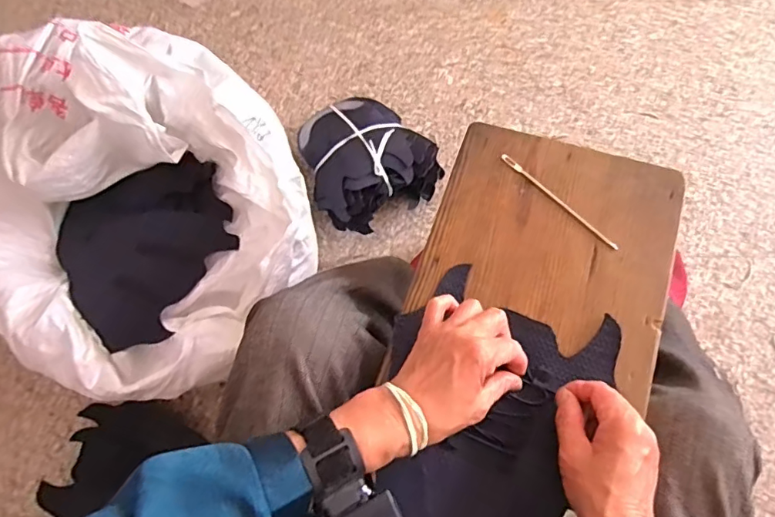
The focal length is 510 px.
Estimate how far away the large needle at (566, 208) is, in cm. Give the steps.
Endpoints: (501, 155), (618, 250)
Actual span ~ 15.2 cm
Apparent span = sqrt((618 - 501)**2 + (250 - 155)**2) = 151 px
Distance from the camera = focal length * actual span / apparent span = 510 * 15.2 / 151 = 51.3 cm
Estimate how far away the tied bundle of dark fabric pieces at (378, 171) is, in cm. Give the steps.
Endpoints: (316, 207), (434, 142)
Actual span ~ 25.7 cm
Apparent span = sqrt((434 - 316)**2 + (207 - 142)**2) = 135 px
Distance from the camera = focal length * actual span / apparent span = 510 * 25.7 / 135 = 97.1 cm
